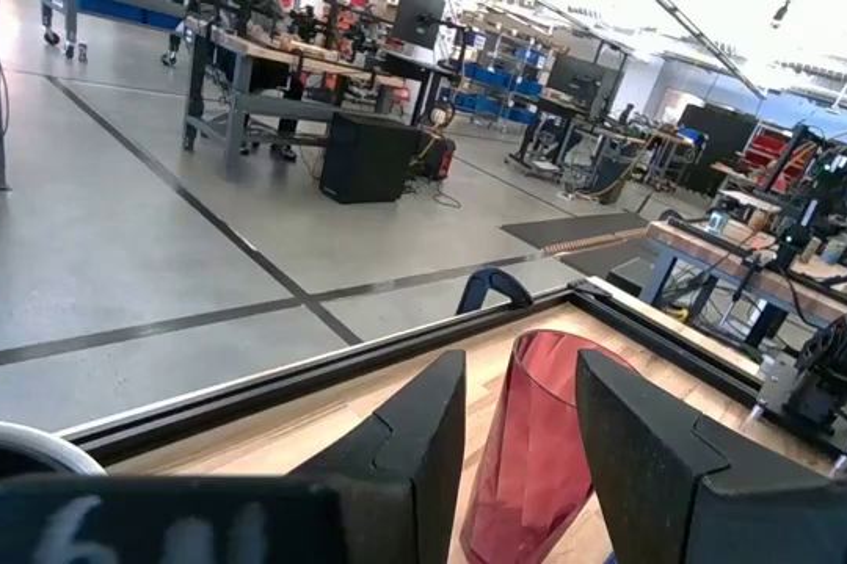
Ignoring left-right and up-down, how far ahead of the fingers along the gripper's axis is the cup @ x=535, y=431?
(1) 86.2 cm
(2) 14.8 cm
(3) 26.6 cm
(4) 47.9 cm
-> 2
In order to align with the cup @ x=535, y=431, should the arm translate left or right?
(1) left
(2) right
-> 2
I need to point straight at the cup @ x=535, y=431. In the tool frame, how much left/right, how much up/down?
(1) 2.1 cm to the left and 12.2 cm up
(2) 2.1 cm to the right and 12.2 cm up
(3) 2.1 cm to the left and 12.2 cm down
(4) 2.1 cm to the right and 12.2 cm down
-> 4
